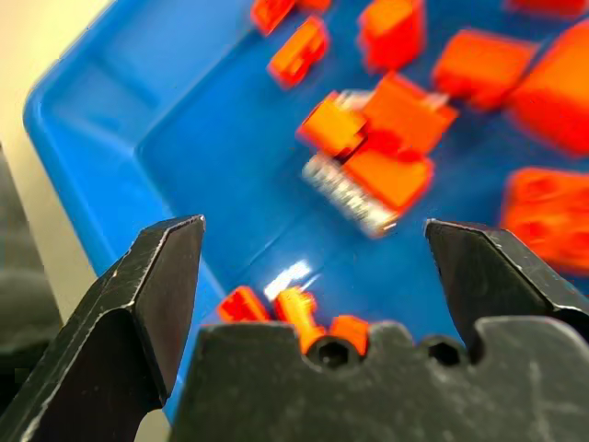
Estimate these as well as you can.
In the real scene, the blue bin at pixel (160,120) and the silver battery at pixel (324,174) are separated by 12.8 cm, point to point.
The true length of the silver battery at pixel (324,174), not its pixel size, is 4.9 cm.
